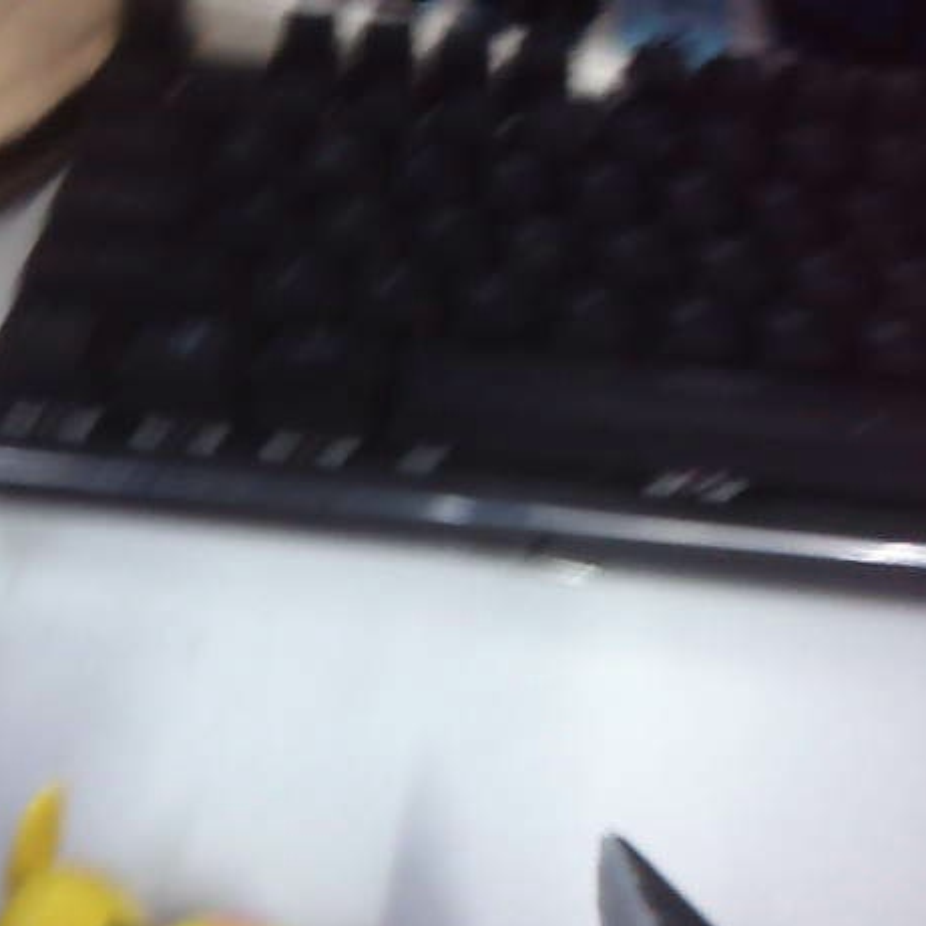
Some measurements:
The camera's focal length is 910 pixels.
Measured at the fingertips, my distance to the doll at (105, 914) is 0.05 m.
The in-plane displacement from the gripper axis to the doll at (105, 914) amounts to 0.02 m left and 0.04 m down.
